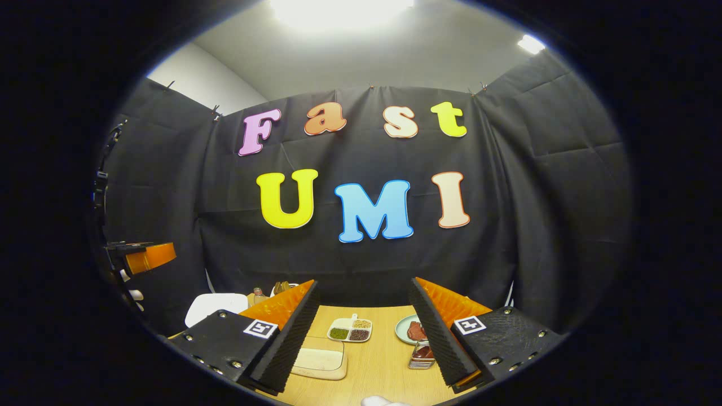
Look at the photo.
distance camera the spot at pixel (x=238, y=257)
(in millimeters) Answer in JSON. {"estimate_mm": 825}
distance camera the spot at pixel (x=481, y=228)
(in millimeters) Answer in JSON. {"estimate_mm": 778}
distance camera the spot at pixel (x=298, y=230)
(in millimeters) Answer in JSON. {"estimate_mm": 841}
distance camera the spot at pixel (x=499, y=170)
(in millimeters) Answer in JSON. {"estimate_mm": 765}
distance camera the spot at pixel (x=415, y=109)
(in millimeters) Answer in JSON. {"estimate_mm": 920}
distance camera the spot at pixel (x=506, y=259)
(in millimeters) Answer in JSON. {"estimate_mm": 662}
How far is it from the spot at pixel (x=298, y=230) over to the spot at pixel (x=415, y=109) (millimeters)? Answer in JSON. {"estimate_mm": 1026}
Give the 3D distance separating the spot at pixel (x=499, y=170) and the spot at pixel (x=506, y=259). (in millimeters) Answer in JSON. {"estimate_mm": 535}
